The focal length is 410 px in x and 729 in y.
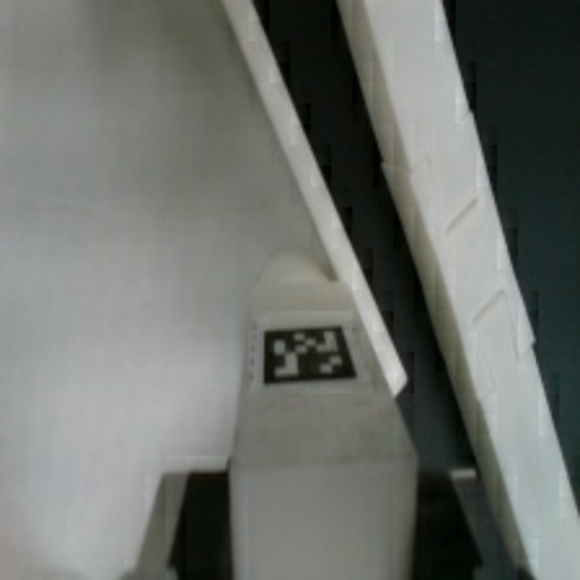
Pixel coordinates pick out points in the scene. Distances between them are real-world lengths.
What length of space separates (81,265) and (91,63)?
0.130 ft

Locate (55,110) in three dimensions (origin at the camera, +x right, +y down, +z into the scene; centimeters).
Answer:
(-8.1, -3.3, 13.9)

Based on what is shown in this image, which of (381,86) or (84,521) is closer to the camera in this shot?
(381,86)

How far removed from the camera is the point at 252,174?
14.8 centimetres

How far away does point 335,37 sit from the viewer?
0.480 ft

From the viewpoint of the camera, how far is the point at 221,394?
6.22 inches

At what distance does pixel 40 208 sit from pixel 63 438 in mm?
49

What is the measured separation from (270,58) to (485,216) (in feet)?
0.234

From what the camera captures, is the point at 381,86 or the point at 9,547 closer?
the point at 381,86

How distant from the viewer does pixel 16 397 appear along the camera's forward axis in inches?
5.94

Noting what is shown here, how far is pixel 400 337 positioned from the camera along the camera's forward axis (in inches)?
6.42

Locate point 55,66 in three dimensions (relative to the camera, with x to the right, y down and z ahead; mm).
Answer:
(-80, -41, 137)

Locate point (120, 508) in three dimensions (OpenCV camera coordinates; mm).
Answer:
(-68, 49, 160)

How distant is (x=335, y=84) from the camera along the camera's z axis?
14.8 centimetres

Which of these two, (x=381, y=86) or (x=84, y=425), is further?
(x=84, y=425)

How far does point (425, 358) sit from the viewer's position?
0.543 feet

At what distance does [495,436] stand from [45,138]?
0.164m

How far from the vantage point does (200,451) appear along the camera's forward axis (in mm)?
160

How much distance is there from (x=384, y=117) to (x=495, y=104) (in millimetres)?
51

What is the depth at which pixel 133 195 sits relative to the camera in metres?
0.145

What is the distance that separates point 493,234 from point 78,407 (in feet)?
0.489
